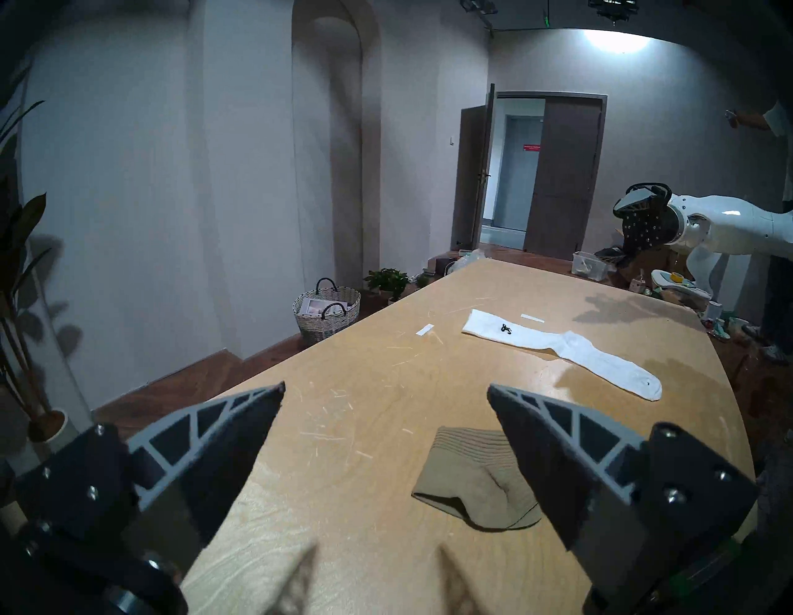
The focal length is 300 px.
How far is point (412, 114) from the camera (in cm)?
241.1
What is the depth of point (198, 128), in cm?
122.2
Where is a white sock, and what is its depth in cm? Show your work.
Location: (571, 347)
Edges: (470, 314), (660, 384)
Span in the image = √((660 - 470)² + (384 - 314)²) = 202 px
Real span ≈ 29.7 cm
Distance from the camera = focal length · real span / span in the image = 300 · 29.7 / 202 = 44.1 cm
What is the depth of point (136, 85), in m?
1.00
